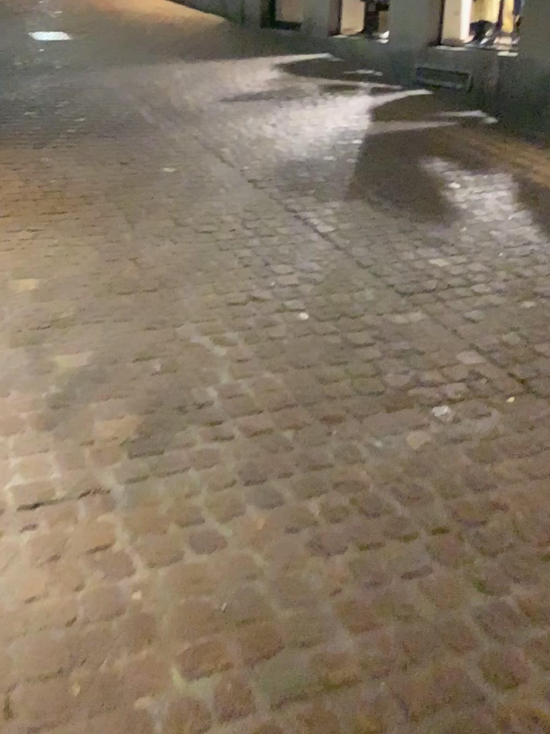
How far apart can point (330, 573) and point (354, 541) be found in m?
0.13

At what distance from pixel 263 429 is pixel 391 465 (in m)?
0.38

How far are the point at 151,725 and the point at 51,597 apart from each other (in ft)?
1.27

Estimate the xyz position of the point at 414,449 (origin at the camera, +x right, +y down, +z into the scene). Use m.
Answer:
(0.39, 0.23, 2.40)

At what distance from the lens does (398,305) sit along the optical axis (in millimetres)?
3258

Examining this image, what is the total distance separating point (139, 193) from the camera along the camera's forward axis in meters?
4.27

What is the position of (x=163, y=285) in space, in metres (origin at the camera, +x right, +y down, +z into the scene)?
(-0.43, -0.32, 3.27)

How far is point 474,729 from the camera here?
1600mm

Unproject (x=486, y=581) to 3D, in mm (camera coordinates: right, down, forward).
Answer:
(477, 480, 1951)

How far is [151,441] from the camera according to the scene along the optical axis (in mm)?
2348

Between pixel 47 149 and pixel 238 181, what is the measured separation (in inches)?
48.1

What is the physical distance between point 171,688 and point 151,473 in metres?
0.68

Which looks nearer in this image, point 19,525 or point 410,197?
point 19,525

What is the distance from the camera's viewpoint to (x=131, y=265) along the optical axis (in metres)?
3.43

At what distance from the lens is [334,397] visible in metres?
2.62

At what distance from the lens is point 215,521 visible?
206cm

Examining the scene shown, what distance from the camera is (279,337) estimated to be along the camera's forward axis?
2944 mm

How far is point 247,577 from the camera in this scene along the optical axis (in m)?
1.90

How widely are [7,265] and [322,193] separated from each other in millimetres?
1783
